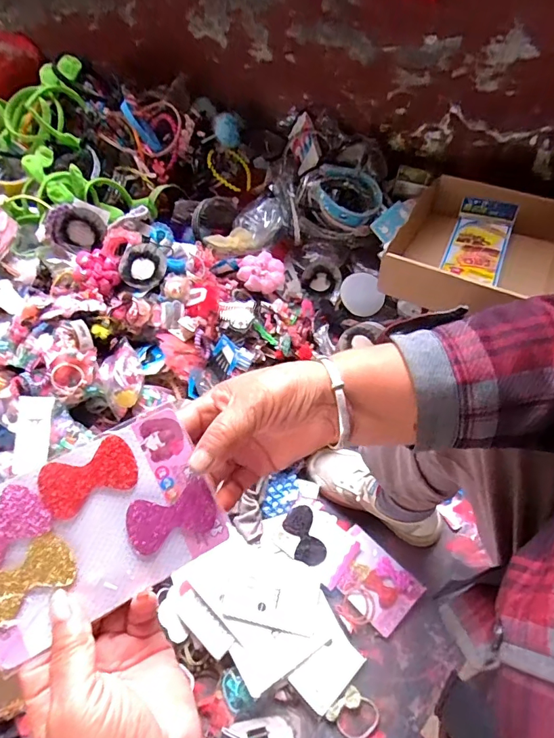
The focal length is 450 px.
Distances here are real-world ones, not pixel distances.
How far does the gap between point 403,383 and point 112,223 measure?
839 millimetres

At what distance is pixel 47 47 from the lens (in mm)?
1393

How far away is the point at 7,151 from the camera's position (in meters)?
0.970

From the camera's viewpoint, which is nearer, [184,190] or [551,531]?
[551,531]

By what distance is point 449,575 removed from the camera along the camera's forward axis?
742 mm

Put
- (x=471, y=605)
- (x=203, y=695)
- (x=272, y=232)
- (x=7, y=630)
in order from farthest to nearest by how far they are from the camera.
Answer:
(x=272, y=232) > (x=203, y=695) > (x=471, y=605) > (x=7, y=630)

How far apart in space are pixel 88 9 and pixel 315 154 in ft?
2.557

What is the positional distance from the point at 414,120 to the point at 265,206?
45.0 cm

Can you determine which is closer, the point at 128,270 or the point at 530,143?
the point at 128,270

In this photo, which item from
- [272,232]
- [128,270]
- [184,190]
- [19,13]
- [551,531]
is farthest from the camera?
[19,13]

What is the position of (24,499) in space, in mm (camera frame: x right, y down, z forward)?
(-142, 73, 252)

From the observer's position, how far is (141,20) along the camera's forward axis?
4.030 feet

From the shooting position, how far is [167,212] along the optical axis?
4.019 ft

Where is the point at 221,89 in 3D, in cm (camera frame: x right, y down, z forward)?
(-16.1, -81.6, 130.8)

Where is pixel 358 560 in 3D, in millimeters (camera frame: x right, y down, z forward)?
(132, 310, 722)

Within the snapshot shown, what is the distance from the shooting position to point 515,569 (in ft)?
0.883

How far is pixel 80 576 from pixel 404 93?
4.081ft

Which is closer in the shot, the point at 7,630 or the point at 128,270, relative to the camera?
the point at 7,630

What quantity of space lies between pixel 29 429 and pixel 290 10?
110.1cm

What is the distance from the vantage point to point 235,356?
873 millimetres

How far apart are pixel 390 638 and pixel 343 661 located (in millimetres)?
83

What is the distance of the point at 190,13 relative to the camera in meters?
1.154

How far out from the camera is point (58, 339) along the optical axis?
797 millimetres
